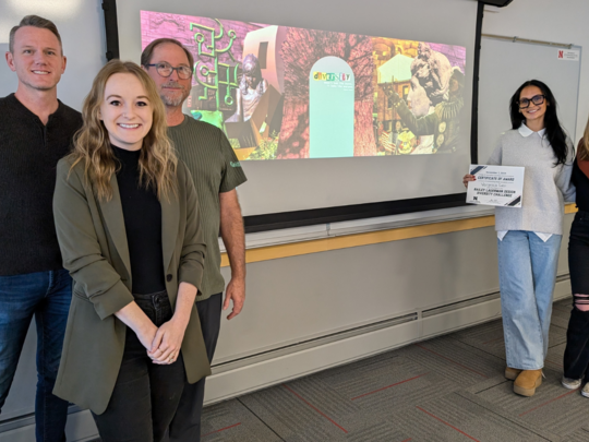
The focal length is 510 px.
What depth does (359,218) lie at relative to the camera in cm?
301

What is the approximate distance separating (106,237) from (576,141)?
4.00m

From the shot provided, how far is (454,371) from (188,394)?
1.86 m

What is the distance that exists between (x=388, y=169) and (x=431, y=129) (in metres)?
0.43

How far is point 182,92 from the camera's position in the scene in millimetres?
1748

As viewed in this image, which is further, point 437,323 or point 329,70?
point 437,323

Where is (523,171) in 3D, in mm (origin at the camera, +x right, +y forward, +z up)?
(1184, 2618, 254)

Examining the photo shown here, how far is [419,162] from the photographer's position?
325cm

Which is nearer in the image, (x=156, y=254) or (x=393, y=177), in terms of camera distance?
(x=156, y=254)

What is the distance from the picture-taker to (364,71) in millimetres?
2912

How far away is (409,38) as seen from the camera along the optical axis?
3.05 meters

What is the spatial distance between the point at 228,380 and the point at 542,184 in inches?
76.7

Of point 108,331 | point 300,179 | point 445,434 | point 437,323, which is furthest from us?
point 437,323

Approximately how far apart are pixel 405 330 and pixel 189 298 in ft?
7.11

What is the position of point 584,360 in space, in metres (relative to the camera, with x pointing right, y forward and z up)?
(1.58, 2.74, -0.76)

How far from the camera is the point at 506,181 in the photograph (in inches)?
105

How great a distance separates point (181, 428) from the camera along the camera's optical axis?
1773 mm

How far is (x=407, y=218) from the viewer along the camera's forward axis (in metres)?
3.21

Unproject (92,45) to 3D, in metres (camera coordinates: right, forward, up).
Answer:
(-0.84, 2.16, 0.73)

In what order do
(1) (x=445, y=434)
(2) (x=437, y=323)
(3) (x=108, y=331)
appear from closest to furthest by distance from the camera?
(3) (x=108, y=331), (1) (x=445, y=434), (2) (x=437, y=323)

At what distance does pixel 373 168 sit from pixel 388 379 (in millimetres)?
1229

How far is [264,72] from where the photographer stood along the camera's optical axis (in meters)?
2.59
